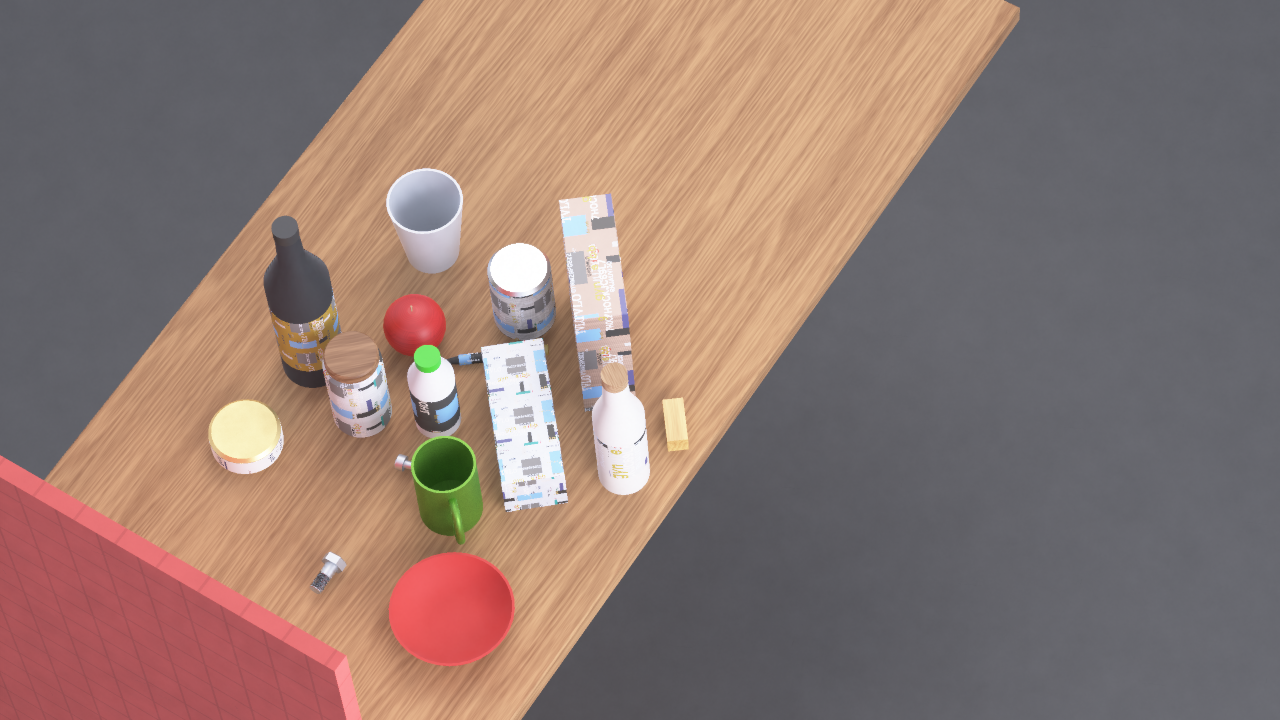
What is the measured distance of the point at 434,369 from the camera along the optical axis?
189.46 inches

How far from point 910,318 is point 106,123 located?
1230 mm

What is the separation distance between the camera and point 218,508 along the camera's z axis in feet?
16.054

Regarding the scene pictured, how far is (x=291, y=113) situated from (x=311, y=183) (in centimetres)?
114.1

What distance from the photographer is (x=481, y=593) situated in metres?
4.814

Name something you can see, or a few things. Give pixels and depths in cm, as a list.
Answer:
- box [596, 291]: 476.8 cm
- bottle [620, 434]: 475.6 cm

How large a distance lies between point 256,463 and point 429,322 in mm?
260

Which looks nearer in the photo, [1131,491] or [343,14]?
[1131,491]

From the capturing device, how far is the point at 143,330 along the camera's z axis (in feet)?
19.883

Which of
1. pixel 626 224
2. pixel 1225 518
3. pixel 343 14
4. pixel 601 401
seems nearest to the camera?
pixel 601 401

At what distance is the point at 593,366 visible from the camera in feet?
15.897

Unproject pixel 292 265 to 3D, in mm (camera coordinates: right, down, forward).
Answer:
(-392, -107, 4767)

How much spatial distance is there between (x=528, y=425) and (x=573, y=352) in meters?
0.159

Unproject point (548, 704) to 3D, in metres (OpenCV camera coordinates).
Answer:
(-0.124, 0.468, 5.740)

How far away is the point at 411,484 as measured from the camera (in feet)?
16.069

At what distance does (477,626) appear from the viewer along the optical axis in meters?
4.799

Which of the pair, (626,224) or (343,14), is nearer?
(626,224)

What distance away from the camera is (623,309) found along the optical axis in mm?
4755
